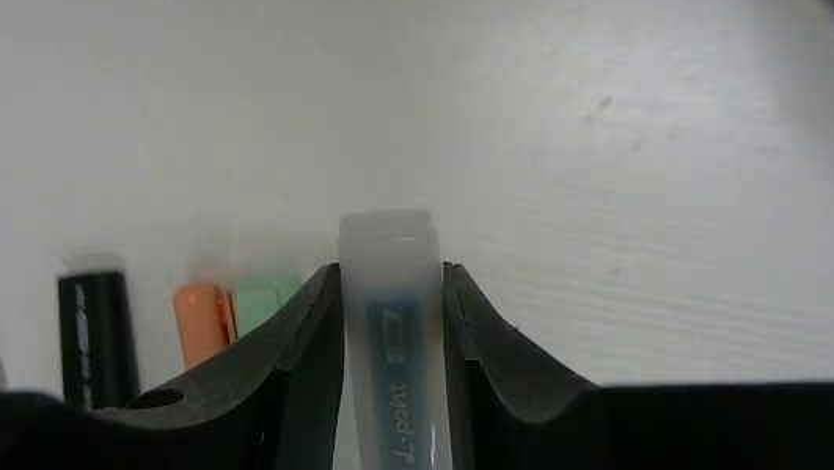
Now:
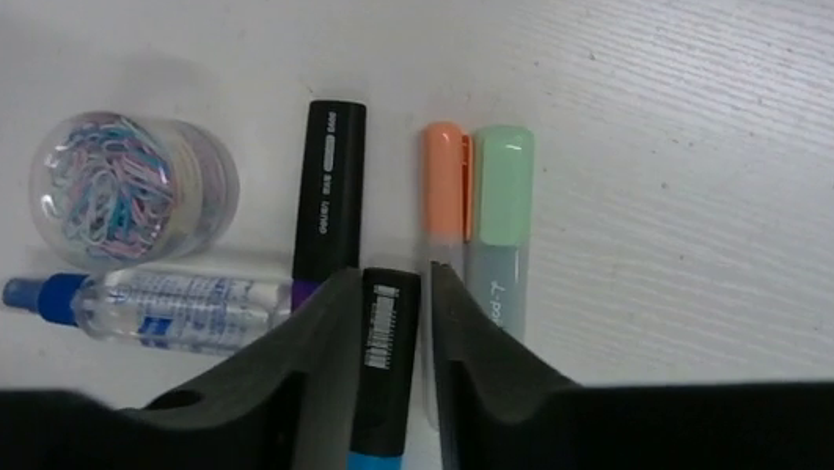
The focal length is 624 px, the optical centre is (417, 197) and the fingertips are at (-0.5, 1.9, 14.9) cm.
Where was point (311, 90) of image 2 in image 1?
[63, 259]
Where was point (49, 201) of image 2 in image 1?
out of view
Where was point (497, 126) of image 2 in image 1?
[252, 281]
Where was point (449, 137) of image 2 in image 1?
[197, 300]
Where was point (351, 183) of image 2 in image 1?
[111, 355]
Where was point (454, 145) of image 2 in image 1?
[204, 307]
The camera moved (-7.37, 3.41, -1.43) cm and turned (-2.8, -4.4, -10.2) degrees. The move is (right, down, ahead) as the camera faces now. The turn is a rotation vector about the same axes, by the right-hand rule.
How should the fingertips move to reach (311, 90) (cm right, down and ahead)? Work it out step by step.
Match in image 1: (63, 259)
Lens distortion: small
Corrected for the turn = (63, 259) rotated by (2.8, 4.4, 10.2) degrees = (122, 170)
Parallax in x = 122 − 311 = -189 px
Pixels from centre = 122 − 417 = -295 px
Depth = (focal length × move right − pixels from centre × move ahead) ÷ parallax = (624 × (-7.37) − (-295) × (-1.43)) ÷ (-189) = (-4598.88 − 421.85) ÷ (-189) = -5020.73 ÷ (-189) = 26.6 cm
Right of the camera = (x − centre x) × depth ÷ focal length = (311 − 417) × 26.6 ÷ 624 = -4.5 cm
Down from the camera = (y − centre y) × depth ÷ focal length = (90 − 197) × 26.6 ÷ 624 = -4.6 cm
Offset = (right, down, depth) − fingertips = (-4.5, -4.6, 26.6) − (-0.5, 1.9, 14.9) = (-4.0, -6.5, 11.7) cm
Between the fingers? no
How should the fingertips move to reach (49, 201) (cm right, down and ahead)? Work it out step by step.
Match in image 1: out of view, so can't triangulate
Depth ≈ 22.9 cm
Right of the camera ≈ -13.7 cm
Down from the camera ≈ 0.2 cm
Offset = (right, down, depth) − fingertips = (-13.7, 0.2, 22.9) − (-0.5, 1.9, 14.9) = (-13.2, -1.7, 8.0) cm
Between the fingers? no
